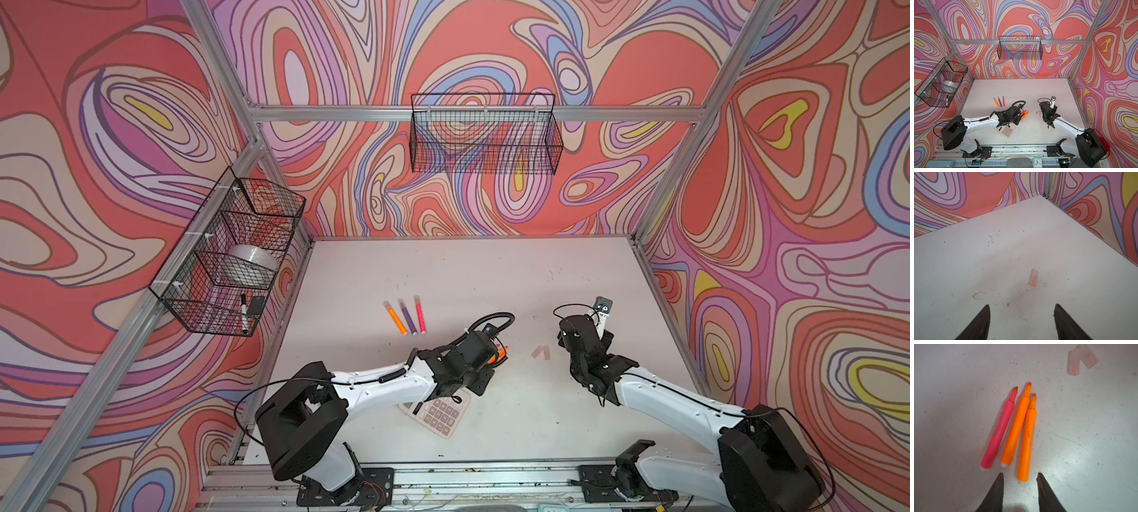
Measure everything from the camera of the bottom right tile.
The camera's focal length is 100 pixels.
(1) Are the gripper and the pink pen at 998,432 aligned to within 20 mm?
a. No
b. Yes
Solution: a
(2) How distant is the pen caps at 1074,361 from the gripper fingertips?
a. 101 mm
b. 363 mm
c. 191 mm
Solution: c
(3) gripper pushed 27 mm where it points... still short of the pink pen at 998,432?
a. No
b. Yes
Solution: b
